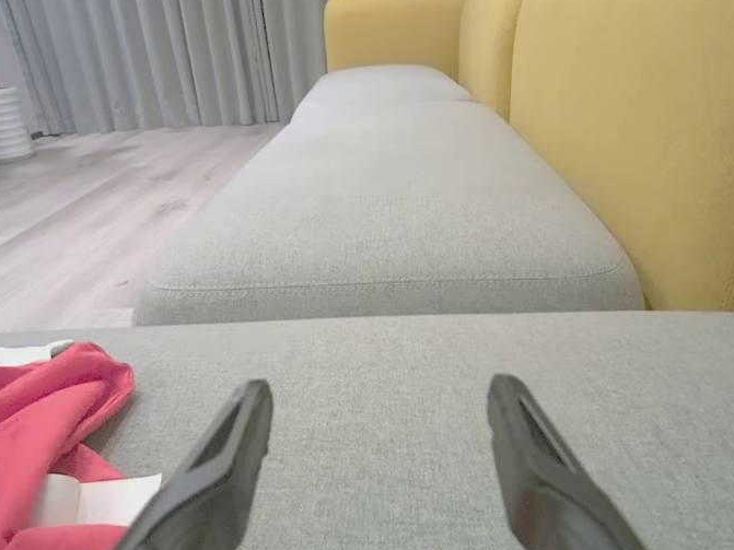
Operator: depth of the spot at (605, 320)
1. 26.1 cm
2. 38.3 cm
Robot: 2
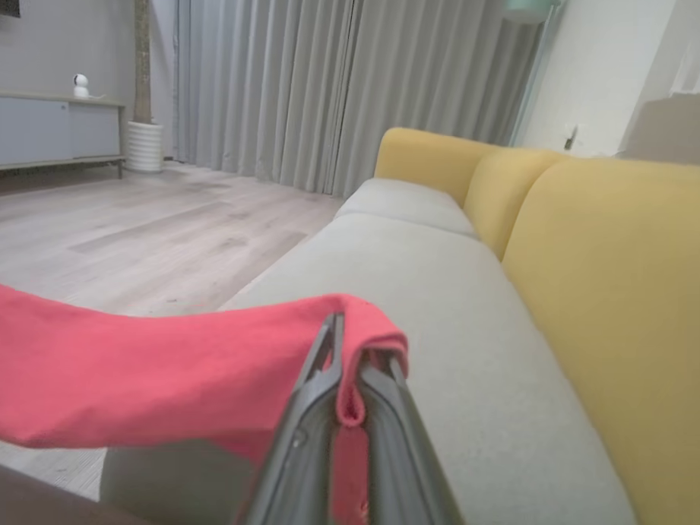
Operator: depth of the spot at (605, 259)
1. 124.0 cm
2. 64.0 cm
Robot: 2
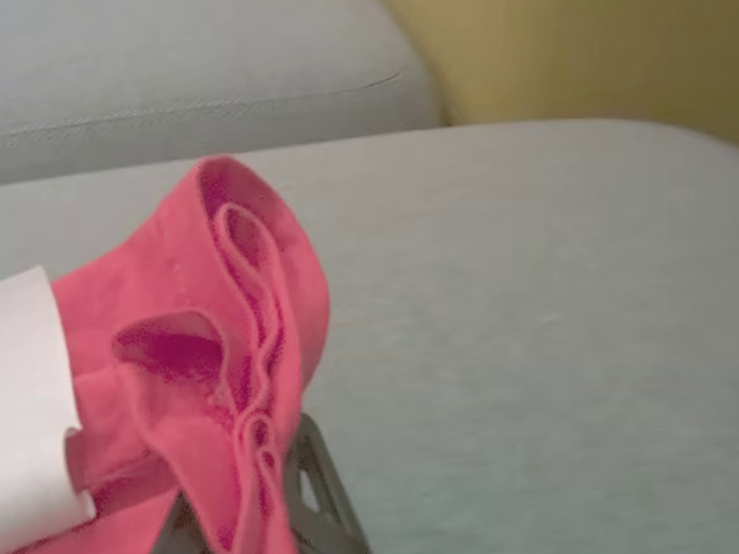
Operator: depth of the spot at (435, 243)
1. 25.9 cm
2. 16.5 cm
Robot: 1
